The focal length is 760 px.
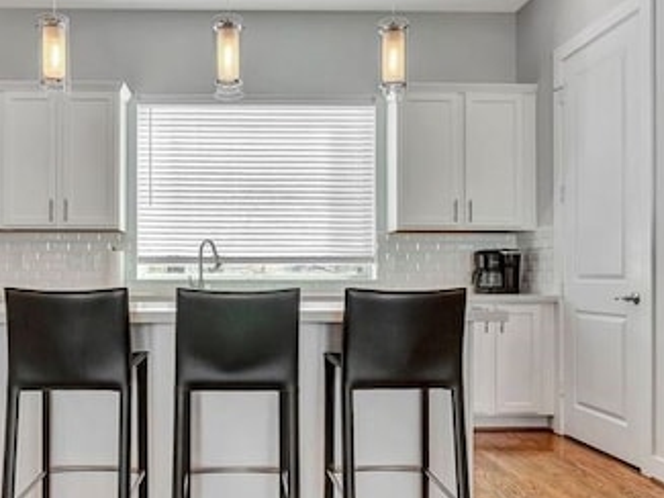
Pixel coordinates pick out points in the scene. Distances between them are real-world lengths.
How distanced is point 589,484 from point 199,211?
10.2ft

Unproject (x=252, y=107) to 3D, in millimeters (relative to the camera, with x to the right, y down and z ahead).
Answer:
(-584, -1016, 5535)

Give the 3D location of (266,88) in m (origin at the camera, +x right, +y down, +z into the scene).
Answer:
(-0.48, -1.15, 5.56)

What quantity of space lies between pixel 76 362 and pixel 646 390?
9.45 feet

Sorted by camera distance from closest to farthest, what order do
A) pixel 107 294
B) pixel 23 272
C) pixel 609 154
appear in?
pixel 107 294
pixel 609 154
pixel 23 272

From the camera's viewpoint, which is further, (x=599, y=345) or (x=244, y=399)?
(x=599, y=345)

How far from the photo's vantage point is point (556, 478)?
12.8 feet

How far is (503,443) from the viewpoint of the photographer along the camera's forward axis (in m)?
4.76

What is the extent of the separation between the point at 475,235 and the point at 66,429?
12.1 feet

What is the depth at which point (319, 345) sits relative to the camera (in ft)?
9.64

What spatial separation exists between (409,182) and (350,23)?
1.26m

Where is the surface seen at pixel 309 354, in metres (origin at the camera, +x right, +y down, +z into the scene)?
(-0.09, 0.41, 2.93)

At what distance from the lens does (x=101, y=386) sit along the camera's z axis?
7.59ft

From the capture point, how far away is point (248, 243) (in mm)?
5527

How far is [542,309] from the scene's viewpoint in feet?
16.5

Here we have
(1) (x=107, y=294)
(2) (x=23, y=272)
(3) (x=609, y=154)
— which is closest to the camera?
(1) (x=107, y=294)

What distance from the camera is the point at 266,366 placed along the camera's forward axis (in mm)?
2410

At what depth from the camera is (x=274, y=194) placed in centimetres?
560

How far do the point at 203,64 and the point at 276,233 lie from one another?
51.9 inches

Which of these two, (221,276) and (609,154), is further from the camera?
(221,276)

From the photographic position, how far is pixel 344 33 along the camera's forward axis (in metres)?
5.64

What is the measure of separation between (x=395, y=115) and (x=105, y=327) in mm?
3458
